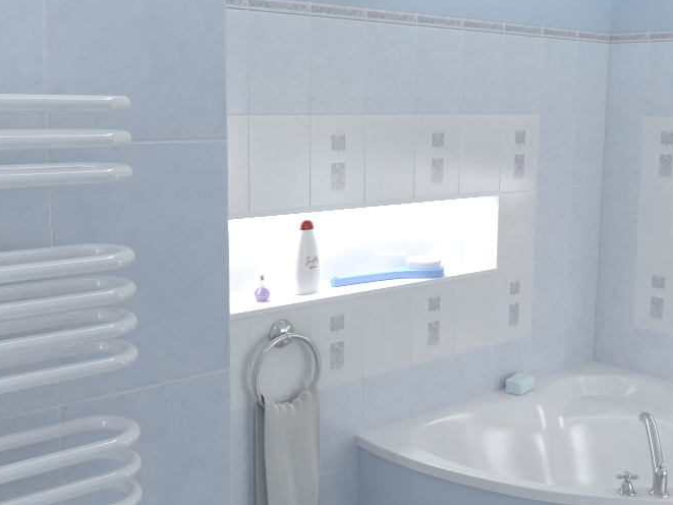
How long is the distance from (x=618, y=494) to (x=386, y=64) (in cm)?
172

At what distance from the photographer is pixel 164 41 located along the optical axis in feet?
3.95

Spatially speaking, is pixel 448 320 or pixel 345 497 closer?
pixel 345 497

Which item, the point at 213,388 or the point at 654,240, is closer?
the point at 213,388

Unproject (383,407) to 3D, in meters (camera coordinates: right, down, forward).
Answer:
(0.19, 0.61, 3.56)

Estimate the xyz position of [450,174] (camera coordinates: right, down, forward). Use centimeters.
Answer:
(46, -31, 362)

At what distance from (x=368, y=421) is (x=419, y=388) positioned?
0.94 ft

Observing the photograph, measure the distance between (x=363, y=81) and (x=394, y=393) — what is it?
1.23 metres

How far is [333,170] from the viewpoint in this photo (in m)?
3.24

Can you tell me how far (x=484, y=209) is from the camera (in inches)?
153

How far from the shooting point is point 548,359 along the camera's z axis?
13.8 feet

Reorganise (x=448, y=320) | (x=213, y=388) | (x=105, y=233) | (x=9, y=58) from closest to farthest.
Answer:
(x=9, y=58) < (x=105, y=233) < (x=213, y=388) < (x=448, y=320)

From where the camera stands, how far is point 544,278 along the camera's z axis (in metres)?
4.10

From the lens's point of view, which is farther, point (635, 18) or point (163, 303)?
point (635, 18)

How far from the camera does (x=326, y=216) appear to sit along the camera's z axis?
3495 mm

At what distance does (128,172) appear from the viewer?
1062mm

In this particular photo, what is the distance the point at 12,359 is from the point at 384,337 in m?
2.50

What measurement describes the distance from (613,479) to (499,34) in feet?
6.46

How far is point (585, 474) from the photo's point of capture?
3.86 metres

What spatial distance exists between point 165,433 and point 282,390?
1.96 meters

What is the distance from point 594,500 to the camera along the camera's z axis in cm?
293

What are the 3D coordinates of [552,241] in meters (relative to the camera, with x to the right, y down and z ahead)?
(0.99, -0.05, 4.10)

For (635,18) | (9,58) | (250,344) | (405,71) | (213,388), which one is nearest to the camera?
(9,58)
